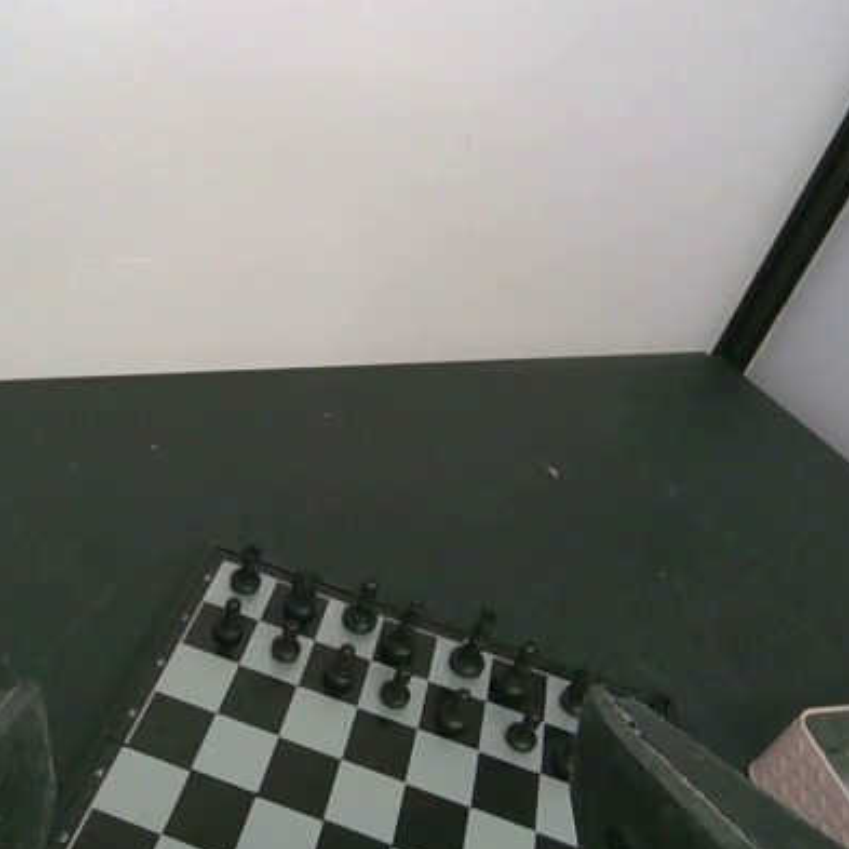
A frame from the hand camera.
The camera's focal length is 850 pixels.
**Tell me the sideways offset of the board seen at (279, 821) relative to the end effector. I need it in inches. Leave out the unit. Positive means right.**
-0.6

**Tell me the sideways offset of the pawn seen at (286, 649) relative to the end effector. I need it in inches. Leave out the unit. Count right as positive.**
-0.7

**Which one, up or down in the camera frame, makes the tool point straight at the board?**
down

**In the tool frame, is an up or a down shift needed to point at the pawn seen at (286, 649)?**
down

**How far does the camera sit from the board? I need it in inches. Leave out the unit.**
14.4

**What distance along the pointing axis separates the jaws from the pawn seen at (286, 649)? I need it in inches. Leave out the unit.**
10.9

